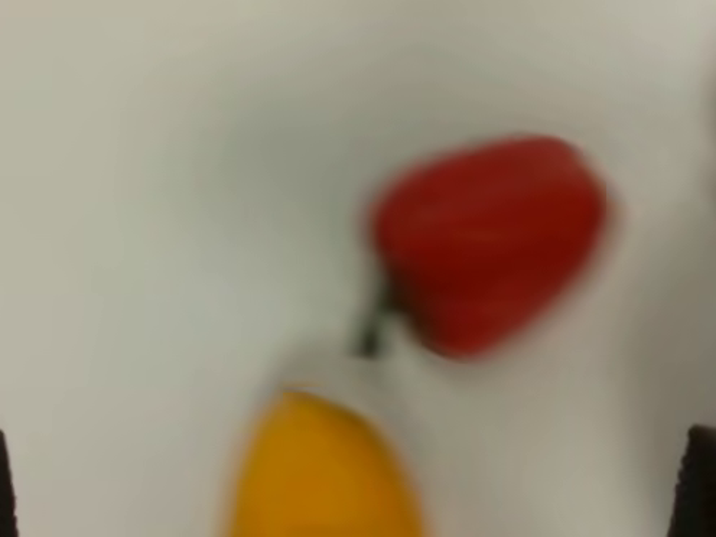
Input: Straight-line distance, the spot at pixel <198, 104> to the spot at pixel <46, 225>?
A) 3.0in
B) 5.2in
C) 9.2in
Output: A
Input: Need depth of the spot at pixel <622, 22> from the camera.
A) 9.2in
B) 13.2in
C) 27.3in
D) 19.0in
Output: B
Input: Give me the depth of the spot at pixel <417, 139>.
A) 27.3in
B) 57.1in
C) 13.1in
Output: C
